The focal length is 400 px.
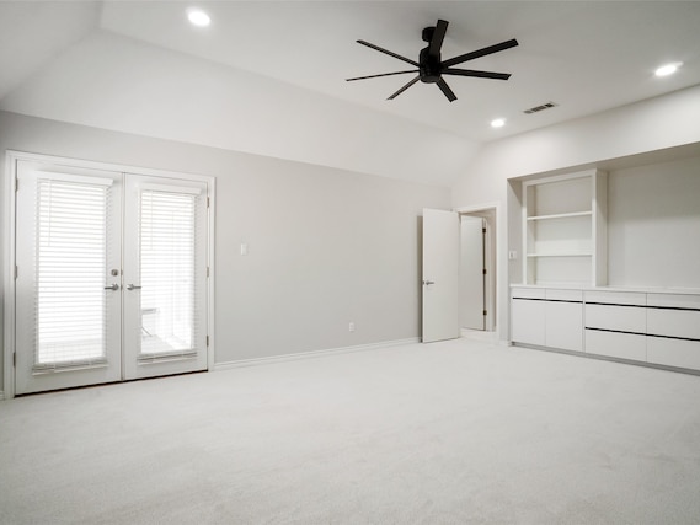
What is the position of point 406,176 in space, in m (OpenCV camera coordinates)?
(0.83, -1.27, 5.82)

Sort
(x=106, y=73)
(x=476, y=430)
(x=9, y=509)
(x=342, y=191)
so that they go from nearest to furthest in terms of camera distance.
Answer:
(x=9, y=509)
(x=476, y=430)
(x=106, y=73)
(x=342, y=191)

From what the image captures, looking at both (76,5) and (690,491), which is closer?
(690,491)

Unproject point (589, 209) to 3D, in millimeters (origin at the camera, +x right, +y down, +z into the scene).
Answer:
(3208, -706, 5227)

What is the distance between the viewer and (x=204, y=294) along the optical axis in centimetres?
428

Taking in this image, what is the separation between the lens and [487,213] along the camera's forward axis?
713 centimetres

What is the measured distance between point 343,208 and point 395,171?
3.33ft

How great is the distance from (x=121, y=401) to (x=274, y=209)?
2468 millimetres

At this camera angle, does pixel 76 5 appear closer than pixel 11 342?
Yes

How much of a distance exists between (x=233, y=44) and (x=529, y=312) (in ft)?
15.6

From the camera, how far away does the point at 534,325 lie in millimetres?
5344

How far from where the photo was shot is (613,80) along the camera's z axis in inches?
149

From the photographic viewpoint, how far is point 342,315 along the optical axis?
5.24 metres

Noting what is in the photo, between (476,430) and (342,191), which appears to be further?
(342,191)

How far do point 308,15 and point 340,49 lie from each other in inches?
20.0

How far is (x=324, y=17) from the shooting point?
286 cm

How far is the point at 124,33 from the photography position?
312cm

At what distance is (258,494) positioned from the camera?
1933 millimetres

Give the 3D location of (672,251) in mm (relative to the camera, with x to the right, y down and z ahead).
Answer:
(3754, -128, 4530)

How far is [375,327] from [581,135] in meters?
3.55

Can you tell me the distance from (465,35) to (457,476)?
121 inches

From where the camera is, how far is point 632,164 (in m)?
4.73

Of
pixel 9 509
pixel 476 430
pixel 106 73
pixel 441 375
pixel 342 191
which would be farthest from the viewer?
pixel 342 191
